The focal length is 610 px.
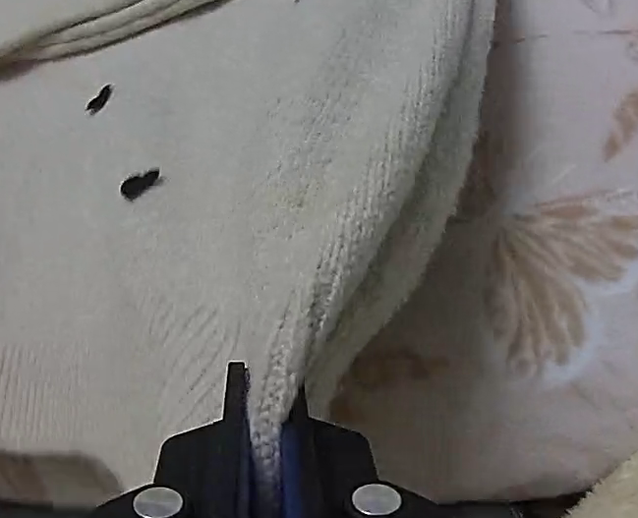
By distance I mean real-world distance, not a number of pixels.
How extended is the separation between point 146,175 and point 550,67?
19.3 centimetres

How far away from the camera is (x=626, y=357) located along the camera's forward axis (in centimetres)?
19.8

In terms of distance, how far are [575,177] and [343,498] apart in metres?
0.18

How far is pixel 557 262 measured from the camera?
0.712ft

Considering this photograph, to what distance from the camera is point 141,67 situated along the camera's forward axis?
1.082ft

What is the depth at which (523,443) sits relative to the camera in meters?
0.21

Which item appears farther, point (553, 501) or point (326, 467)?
point (553, 501)

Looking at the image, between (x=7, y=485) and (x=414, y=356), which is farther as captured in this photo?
(x=7, y=485)

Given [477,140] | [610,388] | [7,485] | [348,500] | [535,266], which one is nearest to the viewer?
[348,500]

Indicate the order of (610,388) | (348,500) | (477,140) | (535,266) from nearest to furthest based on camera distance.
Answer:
(348,500)
(610,388)
(535,266)
(477,140)

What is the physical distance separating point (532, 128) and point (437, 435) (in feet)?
0.43

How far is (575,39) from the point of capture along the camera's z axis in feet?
0.82

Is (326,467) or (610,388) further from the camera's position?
(610,388)

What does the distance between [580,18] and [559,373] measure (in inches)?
6.46

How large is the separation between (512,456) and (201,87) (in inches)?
8.80

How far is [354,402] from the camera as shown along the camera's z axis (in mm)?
233

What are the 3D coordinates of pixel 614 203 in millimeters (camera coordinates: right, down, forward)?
(114, -20, 214)

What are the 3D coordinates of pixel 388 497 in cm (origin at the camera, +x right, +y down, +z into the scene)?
(1.0, 3.4, 8.2)

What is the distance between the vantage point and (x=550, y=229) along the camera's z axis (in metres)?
0.22

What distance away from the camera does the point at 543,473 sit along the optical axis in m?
0.21

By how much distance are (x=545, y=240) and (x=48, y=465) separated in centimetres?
25.6

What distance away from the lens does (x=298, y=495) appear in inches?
3.37

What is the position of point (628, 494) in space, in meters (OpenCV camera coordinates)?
(0.107, 0.080, 0.178)
